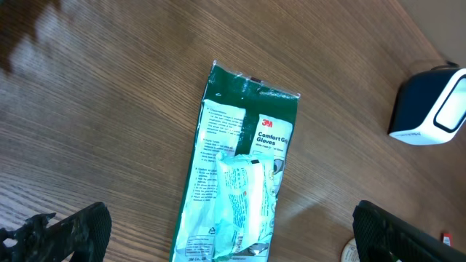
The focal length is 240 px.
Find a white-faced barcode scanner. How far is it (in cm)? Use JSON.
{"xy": [429, 109], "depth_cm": 35.5}
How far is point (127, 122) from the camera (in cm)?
24.9
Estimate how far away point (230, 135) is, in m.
0.28
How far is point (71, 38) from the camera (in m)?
0.23
